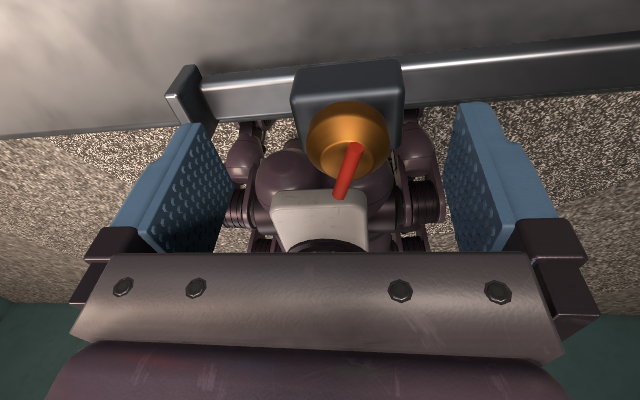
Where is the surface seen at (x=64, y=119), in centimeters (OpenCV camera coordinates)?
(-17.2, -5.4, 21.2)

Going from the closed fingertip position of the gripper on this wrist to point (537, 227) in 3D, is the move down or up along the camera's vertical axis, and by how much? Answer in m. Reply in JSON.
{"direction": "down", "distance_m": 0.027}

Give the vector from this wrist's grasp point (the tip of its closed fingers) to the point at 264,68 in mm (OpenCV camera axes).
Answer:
(-34, -52, 43)

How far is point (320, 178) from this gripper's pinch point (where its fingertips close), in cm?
52.5

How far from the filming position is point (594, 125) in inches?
42.36

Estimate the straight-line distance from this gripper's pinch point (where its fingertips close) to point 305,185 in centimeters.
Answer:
49.5

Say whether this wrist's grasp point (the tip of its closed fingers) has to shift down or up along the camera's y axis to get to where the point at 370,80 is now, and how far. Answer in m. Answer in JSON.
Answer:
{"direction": "up", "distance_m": 0.030}

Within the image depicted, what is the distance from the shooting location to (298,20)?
15.2cm

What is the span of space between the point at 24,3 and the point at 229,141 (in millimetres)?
1128

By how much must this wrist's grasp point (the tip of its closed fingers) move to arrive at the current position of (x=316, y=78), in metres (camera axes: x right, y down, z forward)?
(-0.005, -0.034, 0.010)

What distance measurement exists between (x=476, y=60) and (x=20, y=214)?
96.38 inches

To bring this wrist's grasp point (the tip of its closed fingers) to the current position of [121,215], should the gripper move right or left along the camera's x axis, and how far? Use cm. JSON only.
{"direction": "left", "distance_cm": 6.3}

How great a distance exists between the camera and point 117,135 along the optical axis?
1.27 meters

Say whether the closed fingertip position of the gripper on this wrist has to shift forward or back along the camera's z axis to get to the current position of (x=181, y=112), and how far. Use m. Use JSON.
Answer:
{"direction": "forward", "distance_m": 0.027}

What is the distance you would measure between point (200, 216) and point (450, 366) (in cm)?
9.6

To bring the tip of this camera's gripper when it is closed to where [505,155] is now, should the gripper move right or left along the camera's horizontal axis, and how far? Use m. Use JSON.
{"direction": "right", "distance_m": 0.049}

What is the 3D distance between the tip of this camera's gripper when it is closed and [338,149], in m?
0.008

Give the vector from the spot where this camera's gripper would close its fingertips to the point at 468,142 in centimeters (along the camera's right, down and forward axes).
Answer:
(4.3, 0.2, -3.1)

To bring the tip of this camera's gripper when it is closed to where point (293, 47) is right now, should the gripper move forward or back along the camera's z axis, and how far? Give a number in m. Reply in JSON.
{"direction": "forward", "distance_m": 0.033}

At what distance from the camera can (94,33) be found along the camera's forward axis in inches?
6.48
